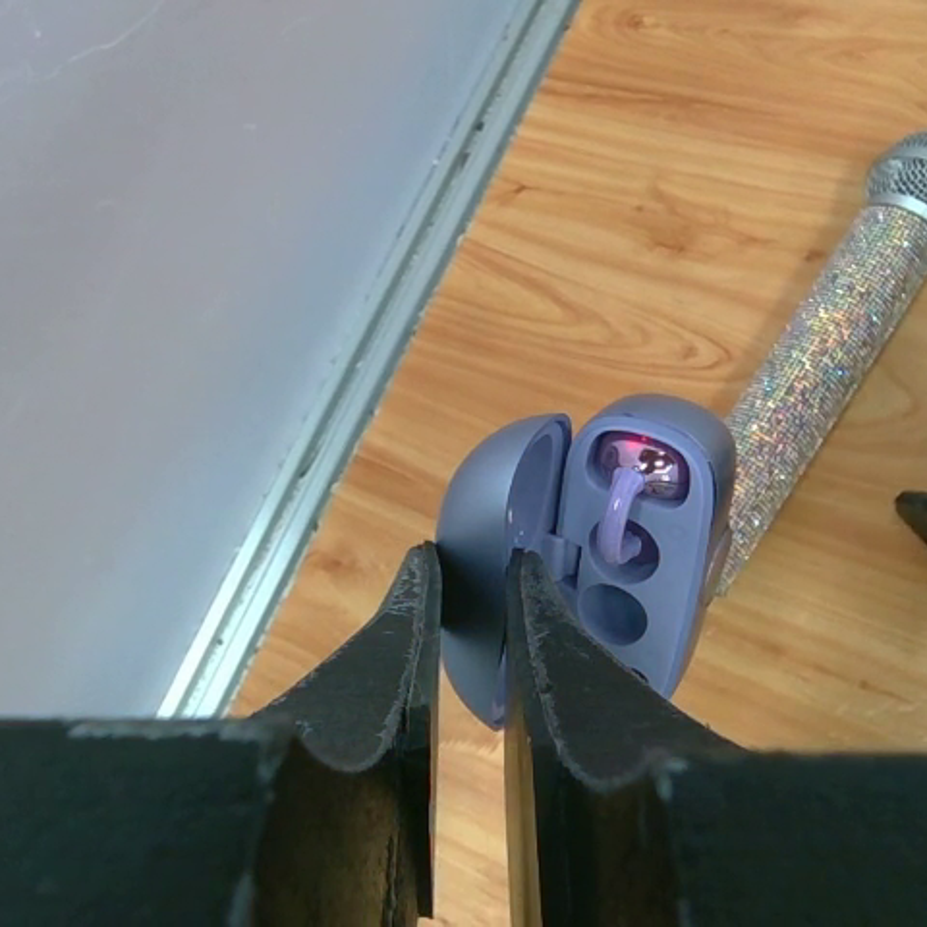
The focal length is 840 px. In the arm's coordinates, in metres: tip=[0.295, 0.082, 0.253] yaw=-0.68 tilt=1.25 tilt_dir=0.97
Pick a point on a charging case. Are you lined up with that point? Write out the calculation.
Charging case: pixel (524, 501)
Going straight down, the gripper lands at: (613, 694)
Offset right in the picture ≈ 0.012 m (measured parallel to the ground, though from here the point appears left of the landing spot)
Offset up in the picture ≈ 0.008 m
Picture right, in the arm's axes = (cos(yaw), sin(yaw)) = (cos(-0.68), sin(-0.68)) = (0.778, -0.629)
Picture up, in the arm's axes = (-sin(yaw), cos(yaw)) = (0.629, 0.778)
Move = offset right × picture right + offset up × picture up = 0.012 × (0.778, -0.629) + 0.008 × (0.629, 0.778) = (0.014, -0.001) m
Goal = tip + move = (0.295, 0.082) + (0.014, -0.001) = (0.309, 0.081) m
Distance to move = √(0.014² + (-0.001)²) = 0.014 m
Lined up (within 0.02 m)? 0.014 < 0.02, so yes
